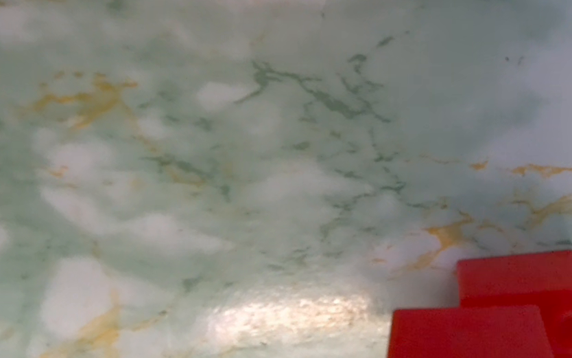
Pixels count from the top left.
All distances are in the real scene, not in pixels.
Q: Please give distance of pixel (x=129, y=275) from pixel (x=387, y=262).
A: 6.6 centimeters
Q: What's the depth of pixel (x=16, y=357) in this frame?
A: 15.4 centimeters
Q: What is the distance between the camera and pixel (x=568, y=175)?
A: 10.1 centimeters
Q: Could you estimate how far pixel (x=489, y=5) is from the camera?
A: 9.9 centimeters
